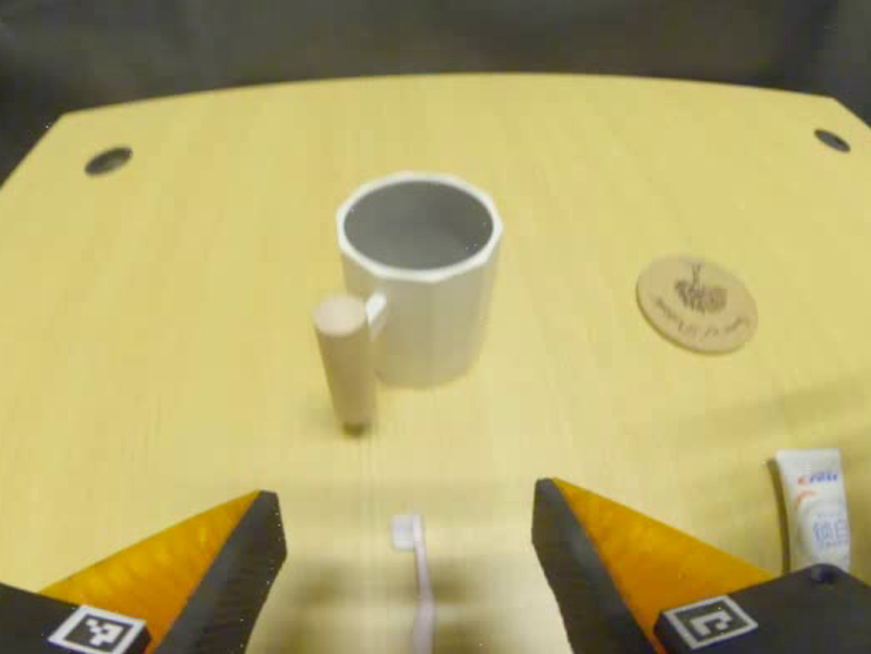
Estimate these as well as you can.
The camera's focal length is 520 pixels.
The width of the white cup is 70 millimetres.
